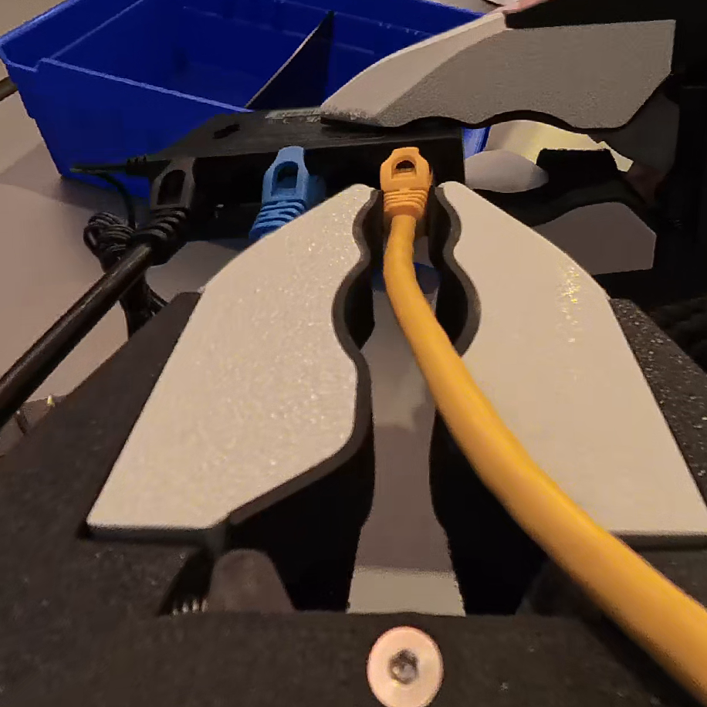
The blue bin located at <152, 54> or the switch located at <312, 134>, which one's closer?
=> The switch
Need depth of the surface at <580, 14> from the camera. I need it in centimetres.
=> 12.9 centimetres
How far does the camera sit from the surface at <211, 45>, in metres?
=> 0.524 metres
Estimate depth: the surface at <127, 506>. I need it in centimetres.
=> 7.2 centimetres
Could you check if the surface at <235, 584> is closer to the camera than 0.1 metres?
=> Yep
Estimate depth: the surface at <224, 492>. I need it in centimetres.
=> 7.3 centimetres
